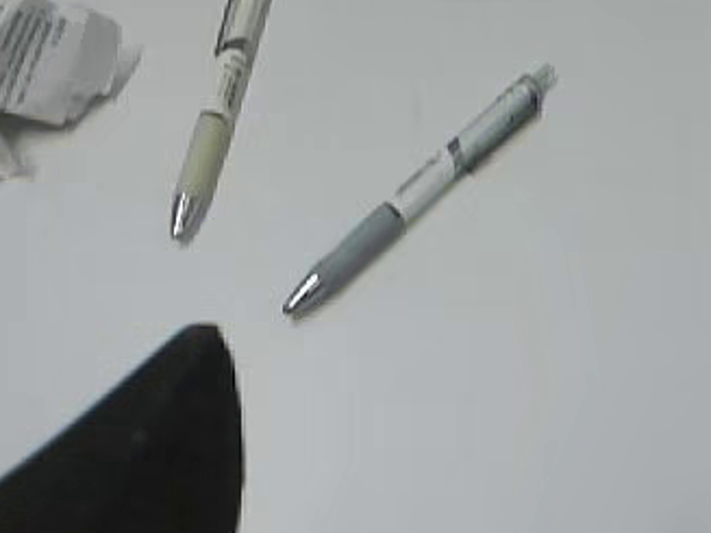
Moving forward 0.2 m along where it's aimed, does the hand stay short of the pen seen at (x=516, y=107)? Return a boolean.
=> true
How far left or right should I steer the arm to line up with the pen seen at (x=516, y=107)? (Unit: m)
=> About 0.009 m to the right.
